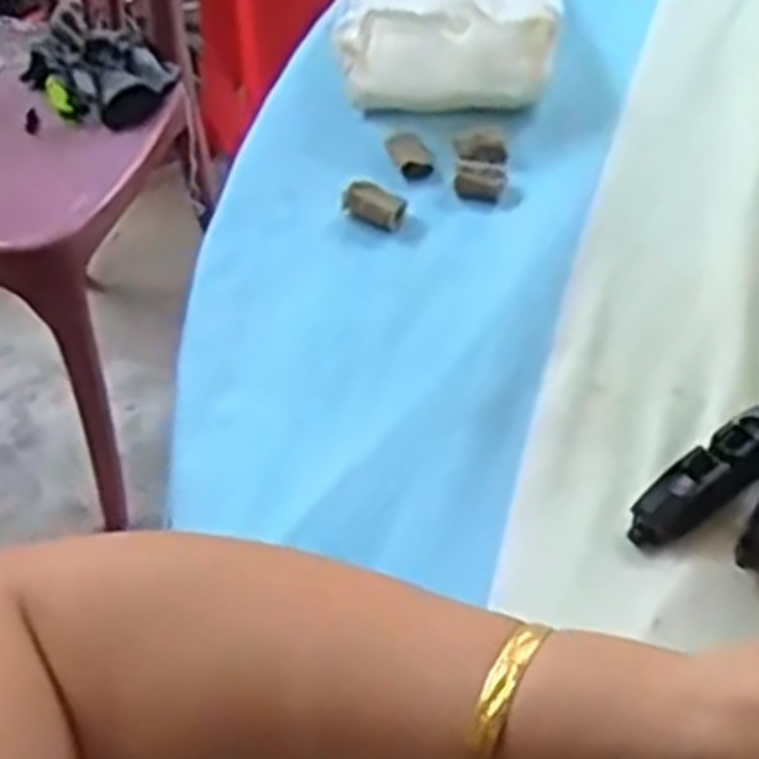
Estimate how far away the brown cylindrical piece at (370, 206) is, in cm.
49.4
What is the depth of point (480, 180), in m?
0.505
